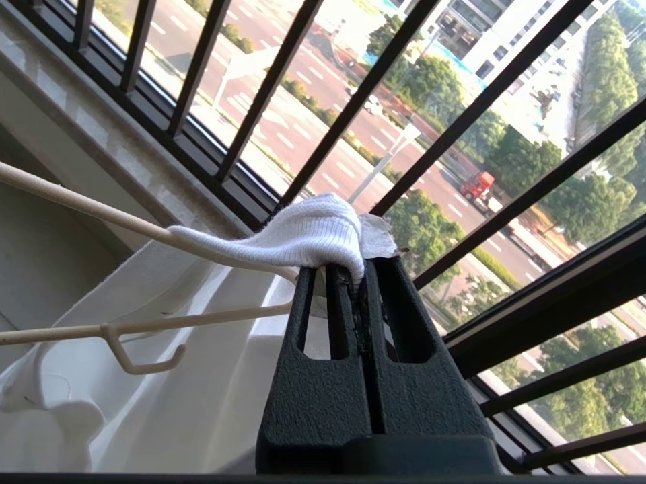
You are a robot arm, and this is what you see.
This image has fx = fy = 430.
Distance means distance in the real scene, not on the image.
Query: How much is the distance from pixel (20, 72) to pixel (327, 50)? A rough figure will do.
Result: Around 59 cm.
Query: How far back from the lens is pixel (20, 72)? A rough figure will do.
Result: Around 79 cm.
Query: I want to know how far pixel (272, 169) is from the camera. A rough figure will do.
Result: Around 80 cm.
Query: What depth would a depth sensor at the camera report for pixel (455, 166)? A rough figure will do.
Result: Around 62 cm.
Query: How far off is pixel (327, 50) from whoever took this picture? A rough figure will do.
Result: Around 62 cm.
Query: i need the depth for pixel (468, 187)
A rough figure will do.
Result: Around 63 cm.
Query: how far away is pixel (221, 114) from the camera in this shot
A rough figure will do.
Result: Around 79 cm.
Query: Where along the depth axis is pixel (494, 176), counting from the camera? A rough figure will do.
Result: Around 60 cm.
